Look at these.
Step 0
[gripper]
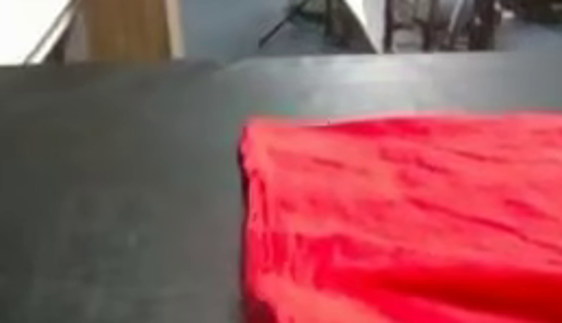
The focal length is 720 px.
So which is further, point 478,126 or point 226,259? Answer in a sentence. In terms of distance to the camera, between point 478,126 and point 226,259 the larger belongs to point 478,126.
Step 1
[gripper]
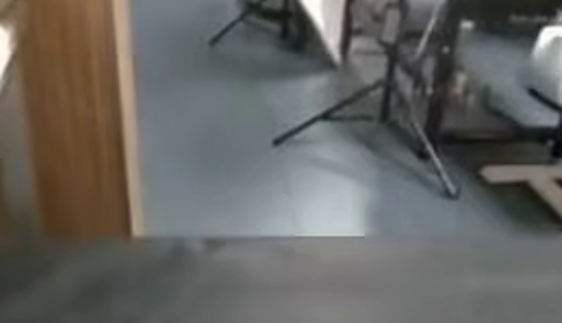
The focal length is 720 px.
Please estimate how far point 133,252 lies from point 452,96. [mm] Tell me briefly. Straight-line distance, point 133,252 to point 452,96: 2482 millimeters.
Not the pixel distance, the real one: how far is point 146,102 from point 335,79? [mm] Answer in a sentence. From point 146,102 to point 335,79 it is 785 millimeters.
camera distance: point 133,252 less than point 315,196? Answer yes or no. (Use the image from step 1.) Yes
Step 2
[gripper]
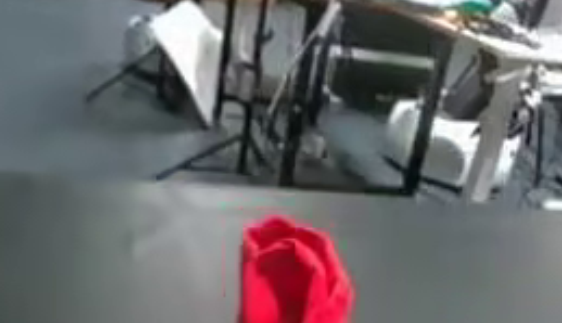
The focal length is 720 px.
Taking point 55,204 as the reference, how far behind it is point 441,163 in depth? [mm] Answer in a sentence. The camera's distance to point 441,163 is greater than its distance to point 55,204 by 2383 millimeters.
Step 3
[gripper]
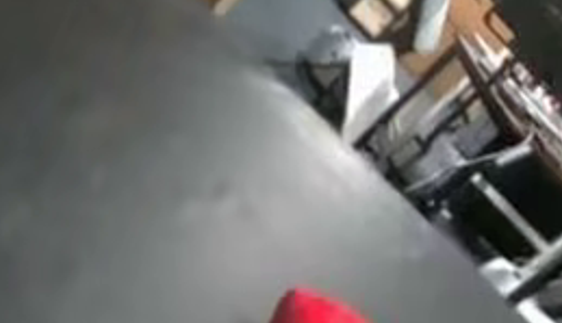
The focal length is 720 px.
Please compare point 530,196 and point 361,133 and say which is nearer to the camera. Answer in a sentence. Between point 530,196 and point 361,133, the one more in the foreground is point 361,133.
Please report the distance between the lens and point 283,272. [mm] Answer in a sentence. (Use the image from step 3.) In camera coordinates, point 283,272 has a depth of 359 millimeters.
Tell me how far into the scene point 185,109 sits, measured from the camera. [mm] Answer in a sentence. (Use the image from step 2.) The distance between the lens and point 185,109 is 3422 millimeters.
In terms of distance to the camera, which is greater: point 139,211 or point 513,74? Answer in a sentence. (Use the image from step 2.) Depth comparison of point 139,211 and point 513,74: the farther is point 513,74.
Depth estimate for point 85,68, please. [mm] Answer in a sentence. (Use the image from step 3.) The camera's distance to point 85,68 comes out to 356 millimeters.
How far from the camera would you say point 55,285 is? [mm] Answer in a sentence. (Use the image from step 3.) The estimated depth of point 55,285 from the camera is 232 millimeters.
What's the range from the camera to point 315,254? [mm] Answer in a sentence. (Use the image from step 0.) Point 315,254 appears at a camera distance of 321 millimeters.
